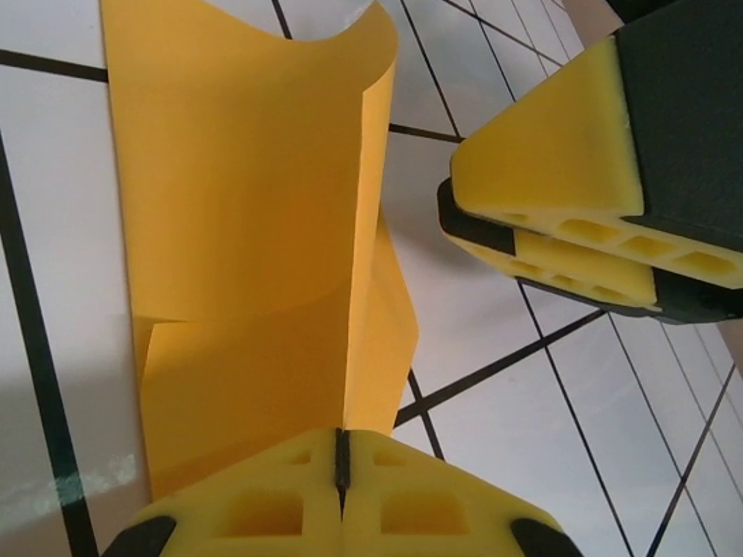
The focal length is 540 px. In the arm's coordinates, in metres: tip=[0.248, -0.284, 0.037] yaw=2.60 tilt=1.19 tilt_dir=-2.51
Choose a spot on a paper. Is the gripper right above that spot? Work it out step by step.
Paper: pixel (275, 325)
Spot straight below the gripper: (242, 481)
Gap right in the image ≈ 0.004 m
Gap up in the image ≈ 0.036 m
Image right, in the arm's axes = (cos(yaw), sin(yaw)) = (cos(2.60), sin(2.60)) = (-0.857, 0.516)
Image up, in the arm's axes = (-sin(yaw), cos(yaw)) = (-0.516, -0.857)
Move = gap right · image right + gap up · image up = 0.004 · (-0.857, 0.516) + 0.036 · (-0.516, -0.857) = (-0.022, -0.029) m
New position = tip + move = (0.248, -0.284) + (-0.022, -0.029) = (0.226, -0.313) m
Distance to move = √((-0.022)² + (-0.029)²) = 0.036 m
Lined up (within 0.02 m)? 0.036 ≥ 0.02, so no
